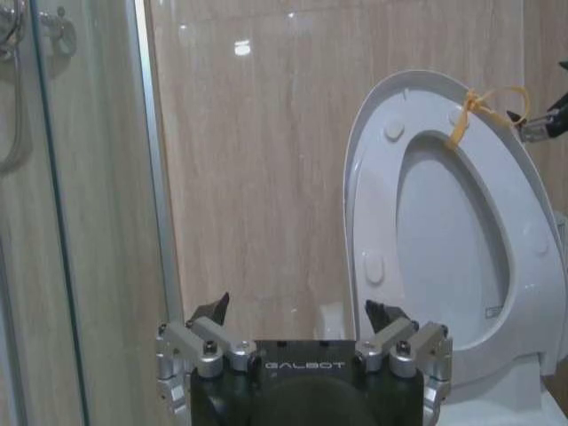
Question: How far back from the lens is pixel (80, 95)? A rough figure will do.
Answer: Pixel (80, 95) has a depth from the camera of 747 mm.

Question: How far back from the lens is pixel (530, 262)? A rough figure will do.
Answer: Pixel (530, 262) has a depth from the camera of 487 mm.

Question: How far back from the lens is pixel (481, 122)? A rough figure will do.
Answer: Pixel (481, 122) has a depth from the camera of 536 mm.

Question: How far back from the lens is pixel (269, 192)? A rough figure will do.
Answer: Pixel (269, 192) has a depth from the camera of 809 mm.

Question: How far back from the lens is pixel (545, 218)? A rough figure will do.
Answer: Pixel (545, 218) has a depth from the camera of 500 mm.

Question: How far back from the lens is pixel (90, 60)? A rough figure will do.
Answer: Pixel (90, 60) has a depth from the camera of 723 mm.

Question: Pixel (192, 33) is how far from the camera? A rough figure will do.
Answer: Relative to the camera, pixel (192, 33) sits at a depth of 788 mm.

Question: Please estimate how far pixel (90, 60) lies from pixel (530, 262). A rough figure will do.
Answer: From pixel (90, 60) to pixel (530, 262) it is 1004 mm.

